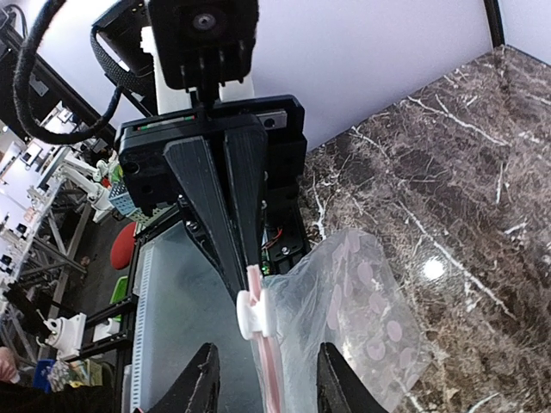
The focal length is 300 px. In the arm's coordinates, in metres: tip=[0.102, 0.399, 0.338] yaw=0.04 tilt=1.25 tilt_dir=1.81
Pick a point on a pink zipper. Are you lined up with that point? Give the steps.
Pink zipper: pixel (269, 361)
Where the gripper would land, going straight down: (268, 356)
Gap right in the image ≈ 0.000 m
Gap up in the image ≈ -0.002 m
Image right, in the arm's axes = (cos(yaw), sin(yaw)) = (cos(0.04), sin(0.04)) = (0.999, 0.040)
Image up, in the arm's axes = (-sin(yaw), cos(yaw)) = (-0.040, 0.999)
Move = gap right × image right + gap up × image up = 0.000 × (0.999, 0.040) + (-0.002) × (-0.040, 0.999) = (0.000, -0.002) m
New position = tip + move = (0.102, 0.399) + (0.000, -0.002) = (0.102, 0.397) m
Distance to move = √(0.000² + (-0.002)²) = 0.002 m
Lined up (within 0.02 m)? 0.002 < 0.02, so yes
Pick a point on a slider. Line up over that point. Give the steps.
Slider: pixel (256, 311)
Where the gripper would land, going straight down: (268, 356)
Gap right in the image ≈ 0.001 m
Gap up in the image ≈ 0.014 m
Image right, in the arm's axes = (cos(yaw), sin(yaw)) = (cos(0.04), sin(0.04)) = (0.999, 0.040)
Image up, in the arm's axes = (-sin(yaw), cos(yaw)) = (-0.040, 0.999)
Move = gap right × image right + gap up × image up = 0.001 × (0.999, 0.040) + 0.014 × (-0.040, 0.999) = (0.000, 0.014) m
New position = tip + move = (0.102, 0.399) + (0.000, 0.014) = (0.102, 0.413) m
Distance to move = √(0.000² + 0.014²) = 0.014 m
Already lined up (within 0.02 m)? 0.014 < 0.02, so yes
